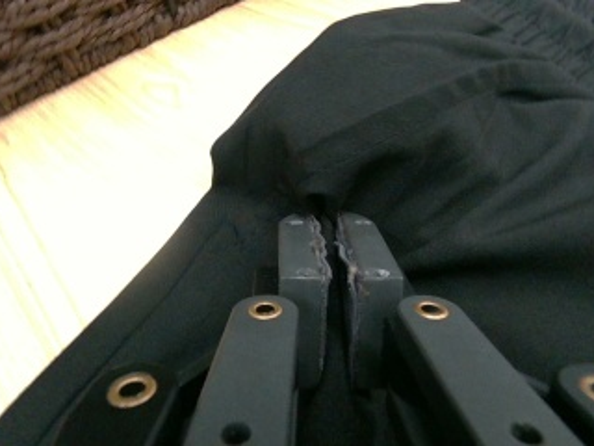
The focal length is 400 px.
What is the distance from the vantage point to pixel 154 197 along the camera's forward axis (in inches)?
5.36

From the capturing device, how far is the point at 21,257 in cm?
12.5

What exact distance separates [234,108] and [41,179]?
0.07 m

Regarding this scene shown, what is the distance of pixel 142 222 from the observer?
0.13 meters

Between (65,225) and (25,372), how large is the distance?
46 mm

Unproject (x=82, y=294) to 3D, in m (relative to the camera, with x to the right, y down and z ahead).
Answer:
(-0.064, 0.021, 0.118)

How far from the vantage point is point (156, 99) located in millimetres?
161

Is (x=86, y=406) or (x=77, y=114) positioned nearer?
(x=86, y=406)

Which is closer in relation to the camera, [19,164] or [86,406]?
[86,406]

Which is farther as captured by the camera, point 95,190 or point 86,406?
point 95,190

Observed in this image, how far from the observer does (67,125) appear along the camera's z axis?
0.507 ft

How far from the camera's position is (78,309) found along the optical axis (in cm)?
11.6

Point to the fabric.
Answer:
(418,131)

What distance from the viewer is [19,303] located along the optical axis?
11.7cm

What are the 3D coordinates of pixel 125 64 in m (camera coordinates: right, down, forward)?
(-0.074, -0.069, 0.173)

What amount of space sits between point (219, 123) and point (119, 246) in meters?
0.06

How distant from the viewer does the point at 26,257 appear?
0.12 meters

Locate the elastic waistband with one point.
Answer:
[587,45]

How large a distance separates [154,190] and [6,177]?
5.6cm
